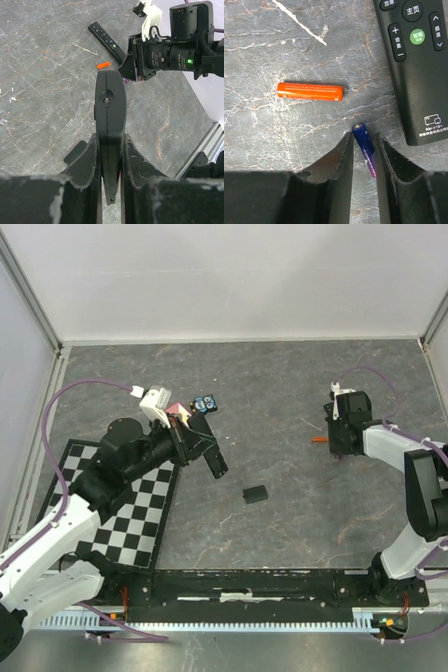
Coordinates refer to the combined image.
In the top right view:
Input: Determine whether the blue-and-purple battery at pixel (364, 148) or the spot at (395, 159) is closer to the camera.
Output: spot at (395, 159)
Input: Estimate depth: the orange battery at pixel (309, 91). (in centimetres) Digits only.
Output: 13.7
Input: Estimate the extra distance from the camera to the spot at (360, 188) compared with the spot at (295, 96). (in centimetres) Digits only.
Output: 2.7
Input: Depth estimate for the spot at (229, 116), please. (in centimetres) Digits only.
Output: 15.9
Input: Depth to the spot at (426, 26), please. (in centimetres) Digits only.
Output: 11.2
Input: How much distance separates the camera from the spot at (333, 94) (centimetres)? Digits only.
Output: 13.6
